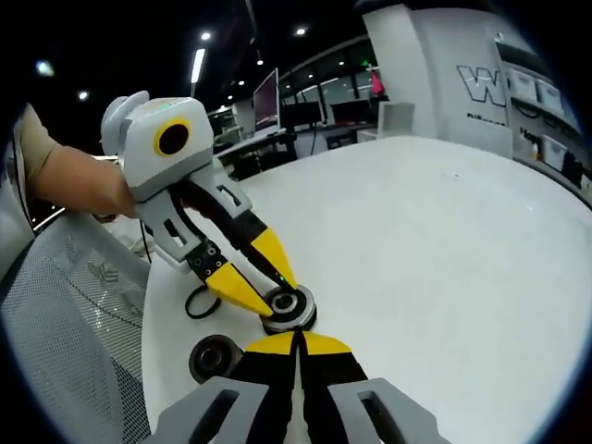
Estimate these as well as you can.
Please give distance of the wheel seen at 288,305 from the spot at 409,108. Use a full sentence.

A straight line from the wheel seen at 288,305 to the spot at 409,108 would be 196.9 centimetres long.

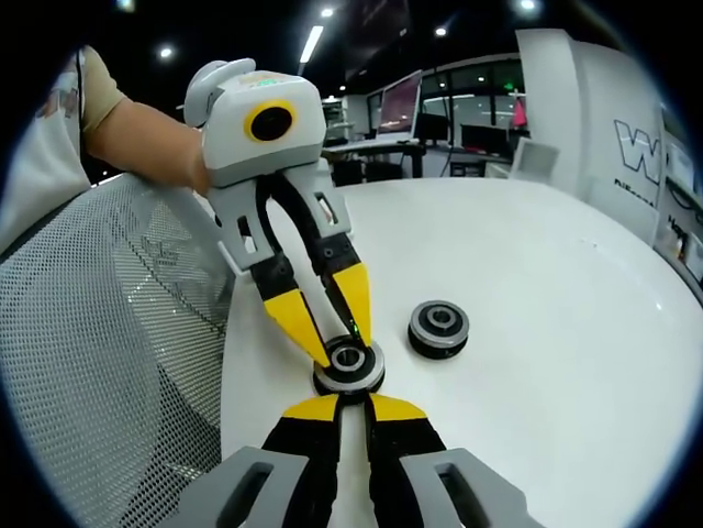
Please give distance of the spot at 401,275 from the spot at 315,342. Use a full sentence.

A straight line from the spot at 401,275 to the spot at 315,342 would be 12.9 centimetres long.

